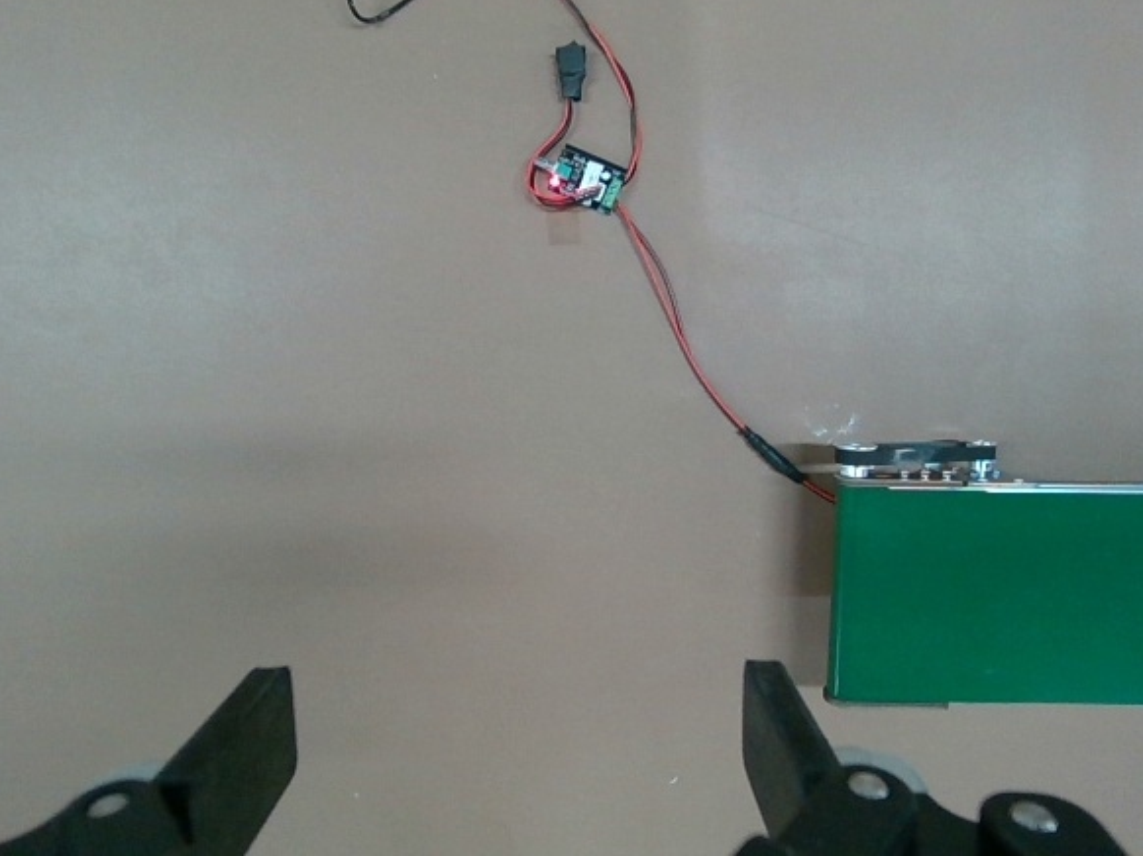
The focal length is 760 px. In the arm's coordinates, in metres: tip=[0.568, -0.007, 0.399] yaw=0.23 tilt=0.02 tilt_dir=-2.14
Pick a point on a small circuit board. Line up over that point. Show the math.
Small circuit board: at (590, 177)
Where the gripper would land: (564, 422)
Gap right in the picture ≈ 0.021 m
Gap up in the picture ≈ 0.177 m
Picture right, in the arm's axes = (cos(yaw), sin(yaw)) = (cos(0.23), sin(0.23)) = (0.974, 0.228)
Picture up, in the arm's axes = (-sin(yaw), cos(yaw)) = (-0.228, 0.974)
Move = gap right × picture right + gap up × picture up = 0.021 × (0.974, 0.228) + 0.177 × (-0.228, 0.974) = (-0.020, 0.177) m
Goal = tip + move = (0.568, -0.007) + (-0.020, 0.177) = (0.548, 0.170) m
Length of the move = √((-0.020)² + 0.177²) = 0.178 m
Already lined up (within 0.02 m)? 0.178 ≥ 0.02, so no
